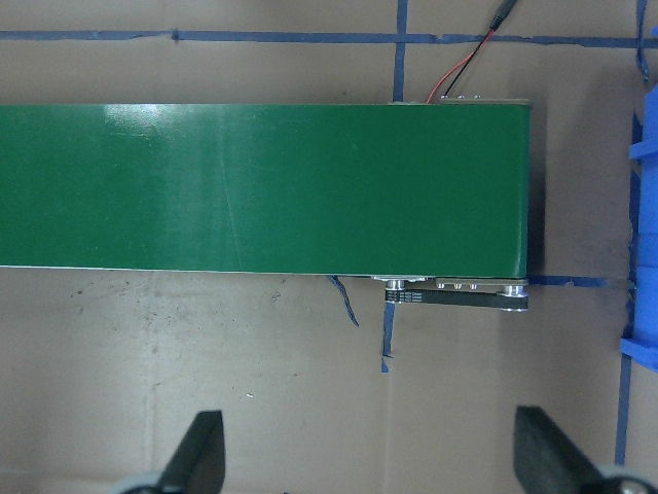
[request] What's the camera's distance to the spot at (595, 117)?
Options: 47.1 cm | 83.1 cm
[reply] 47.1 cm
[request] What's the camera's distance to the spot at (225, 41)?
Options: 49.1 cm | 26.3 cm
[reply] 49.1 cm
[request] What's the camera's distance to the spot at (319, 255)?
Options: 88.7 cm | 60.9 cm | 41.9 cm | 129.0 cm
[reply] 41.9 cm
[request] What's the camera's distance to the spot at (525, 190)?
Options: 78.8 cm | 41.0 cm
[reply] 41.0 cm
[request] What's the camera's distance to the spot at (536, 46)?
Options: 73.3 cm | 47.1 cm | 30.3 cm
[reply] 47.1 cm
